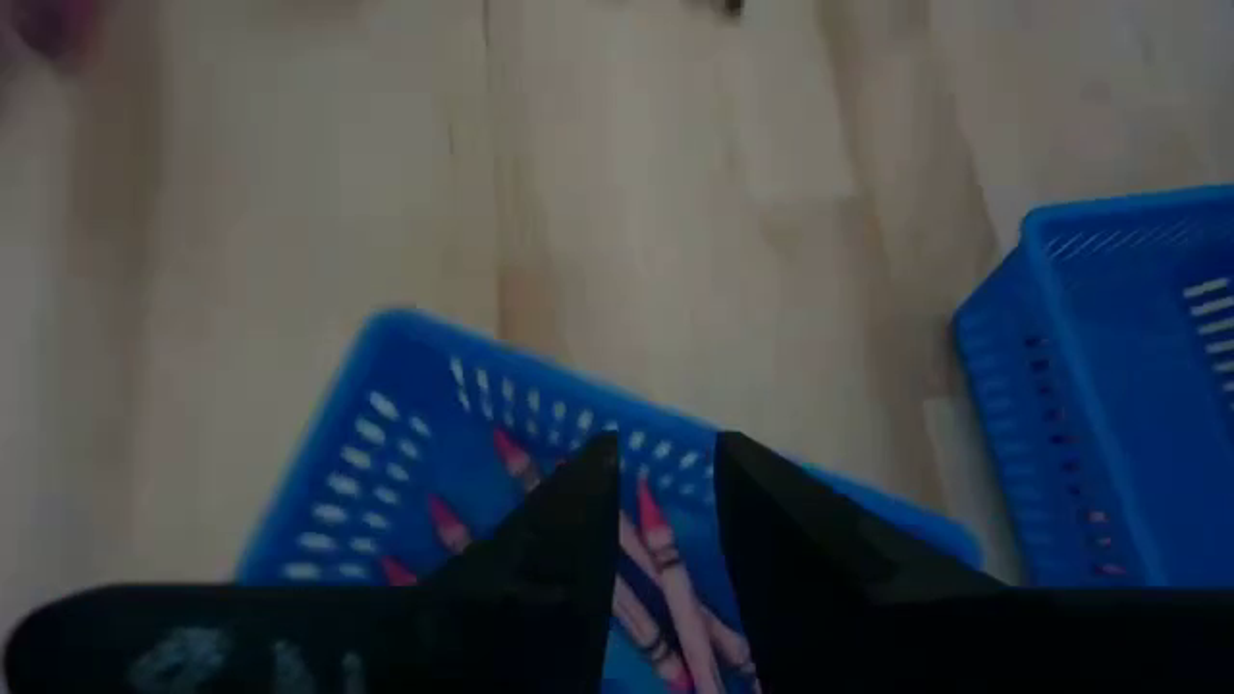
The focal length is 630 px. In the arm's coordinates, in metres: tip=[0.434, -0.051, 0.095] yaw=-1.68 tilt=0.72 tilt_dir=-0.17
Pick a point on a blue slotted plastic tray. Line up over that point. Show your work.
Blue slotted plastic tray: at (434, 384)
Going straight down, the gripper lands at: (644, 514)
Offset right in the picture: about -0.058 m
Offset up in the picture: about 0.030 m
Picture right, in the arm's axes = (cos(yaw), sin(yaw)) = (cos(-1.68), sin(-1.68)) = (-0.109, -0.994)
Picture up, in the arm's axes = (-sin(yaw), cos(yaw)) = (0.994, -0.109)
Move = offset right * picture right + offset up * picture up = -0.058 * (-0.109, -0.994) + 0.030 * (0.994, -0.109) = (0.036, 0.054) m
New position = tip + move = (0.434, -0.051) + (0.036, 0.054) = (0.470, 0.003) m
Length of the move = sqrt(0.036^2 + 0.054^2) = 0.065 m
Lined up already (within 0.02 m)? 0.065 >= 0.02, so no
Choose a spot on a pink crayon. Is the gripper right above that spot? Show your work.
Pink crayon: at (658, 533)
Going straight down, the gripper lands at: (644, 514)
Offset right in the picture: about 0.004 m
Offset up in the picture: about -0.006 m
Picture right, in the arm's axes = (cos(yaw), sin(yaw)) = (cos(-1.68), sin(-1.68)) = (-0.109, -0.994)
Picture up, in the arm's axes = (-sin(yaw), cos(yaw)) = (0.994, -0.109)
Move = offset right * picture right + offset up * picture up = 0.004 * (-0.109, -0.994) + (-0.006) * (0.994, -0.109) = (-0.006, -0.003) m
New position = tip + move = (0.434, -0.051) + (-0.006, -0.003) = (0.428, -0.054) m
Length of the move = sqrt((-0.006)^2 + (-0.003)^2) = 0.007 m
Lined up (within 0.02 m)? 0.007 < 0.02, so yes
